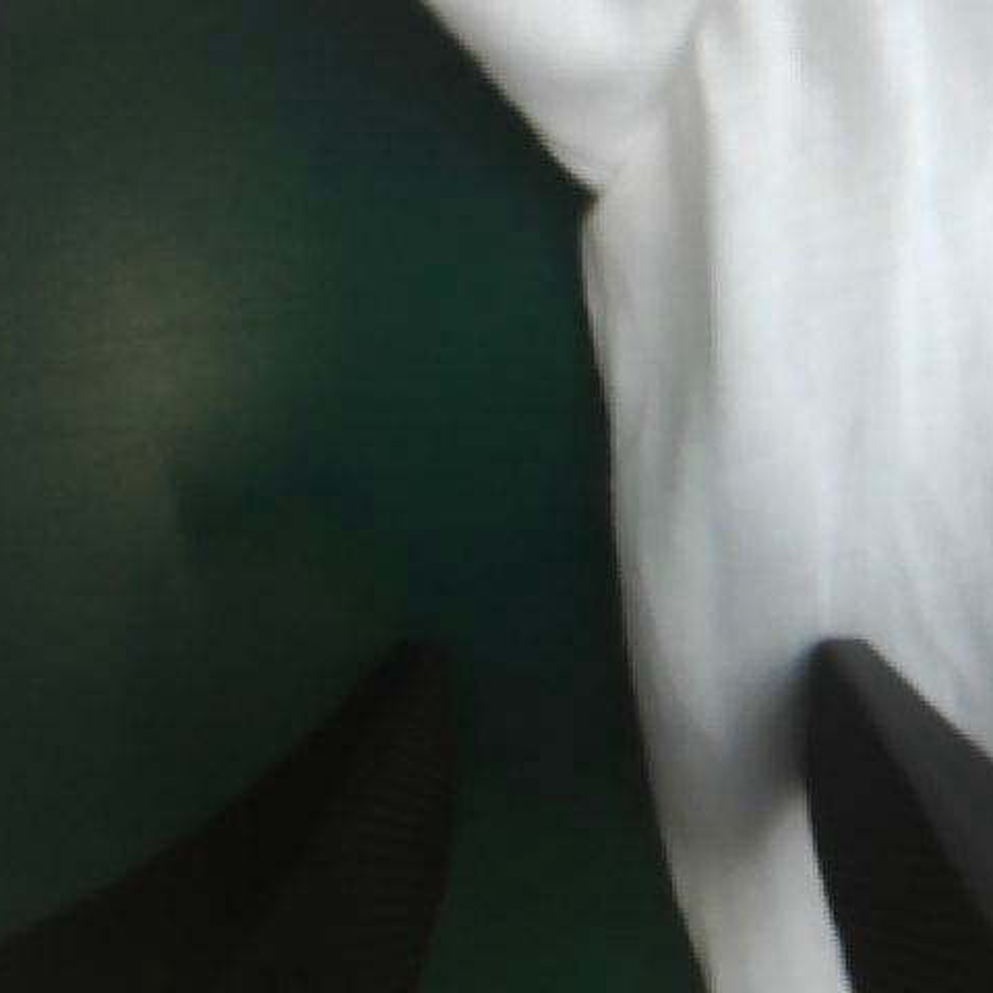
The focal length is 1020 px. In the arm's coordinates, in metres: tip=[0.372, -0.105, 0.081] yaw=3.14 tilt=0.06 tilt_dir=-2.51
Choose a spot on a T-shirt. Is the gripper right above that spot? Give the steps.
T-shirt: pixel (944, 267)
Spot straight below the gripper: (643, 703)
Error right in the image ≈ 0.033 m
Error up in the image ≈ 0.051 m
Image right, in the arm's axes = (cos(yaw), sin(yaw)) = (cos(3.14), sin(3.14)) = (-1.000, 0.002)
Image up, in the arm's axes = (-sin(yaw), cos(yaw)) = (-0.002, -1.000)
Move = error right × image right + error up × image up = 0.033 × (-1.000, 0.002) + 0.051 × (-0.002, -1.000) = (-0.033, -0.051) m
Goal = tip + move = (0.372, -0.105) + (-0.033, -0.051) = (0.339, -0.156) m
Distance to move = √((-0.033)² + (-0.051)²) = 0.061 m
Lined up (within 0.02 m)? 0.061 ≥ 0.02, so no
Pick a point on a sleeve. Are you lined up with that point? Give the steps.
Sleeve: pixel (582, 67)
Spot straight below the gripper: (643, 703)
Error right in the image ≈ -0.004 m
Error up in the image ≈ 0.072 m
Image right, in the arm's axes = (cos(yaw), sin(yaw)) = (cos(3.14), sin(3.14)) = (-1.000, 0.002)
Image up, in the arm's axes = (-sin(yaw), cos(yaw)) = (-0.002, -1.000)
Move = error right × image right + error up × image up = -0.004 × (-1.000, 0.002) + 0.072 × (-0.002, -1.000) = (0.004, -0.072) m
Goal = tip + move = (0.372, -0.105) + (0.004, -0.072) = (0.376, -0.177) m
Distance to move = √(0.004² + (-0.072)²) = 0.072 m
Lined up (within 0.02 m)? 0.072 ≥ 0.02, so no
